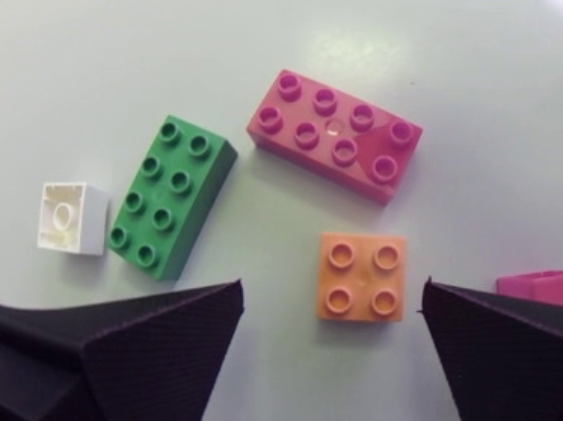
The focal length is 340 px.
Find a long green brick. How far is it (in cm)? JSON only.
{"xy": [172, 195], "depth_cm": 12.5}
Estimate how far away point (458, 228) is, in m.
0.14
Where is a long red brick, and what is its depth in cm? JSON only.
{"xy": [334, 135], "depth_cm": 12.9}
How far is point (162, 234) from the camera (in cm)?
12.2
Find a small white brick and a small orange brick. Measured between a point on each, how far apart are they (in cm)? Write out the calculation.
Small white brick: at (65, 215), depth ≈ 12.3 cm
Small orange brick: at (361, 275), depth ≈ 11.8 cm
Difference in the image plane ≈ 13.3 cm
Depth difference = 12.3 − 11.8 = 0.5 cm
Total distance = √(difference in the image plane² + depth difference²) = √(13.3² + 0.5²) = 13.3 cm
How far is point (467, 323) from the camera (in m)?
0.07
